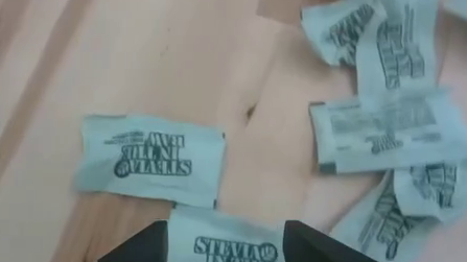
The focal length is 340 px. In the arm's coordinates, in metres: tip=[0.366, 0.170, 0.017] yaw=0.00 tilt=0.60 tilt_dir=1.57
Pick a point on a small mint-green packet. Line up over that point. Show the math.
Small mint-green packet: at (153, 158)
Where the gripper would land: (221, 238)
Offset right in the image ≈ -0.028 m
Offset up in the image ≈ 0.033 m
Image right, in the arm's axes = (cos(yaw), sin(yaw)) = (cos(0.00), sin(0.00)) = (1.000, 0.000)
Image up, in the arm's axes = (-sin(yaw), cos(yaw)) = (0.000, 1.000)
Move = offset right × image right + offset up × image up = -0.028 × (1.000, 0.000) + 0.033 × (0.000, 1.000) = (-0.028, 0.033) m
Goal = tip + move = (0.366, 0.170) + (-0.028, 0.033) = (0.338, 0.203) m
Distance to move = √((-0.028)² + 0.033²) = 0.043 m
Lined up already (within 0.02 m)? 0.043 ≥ 0.02, so no
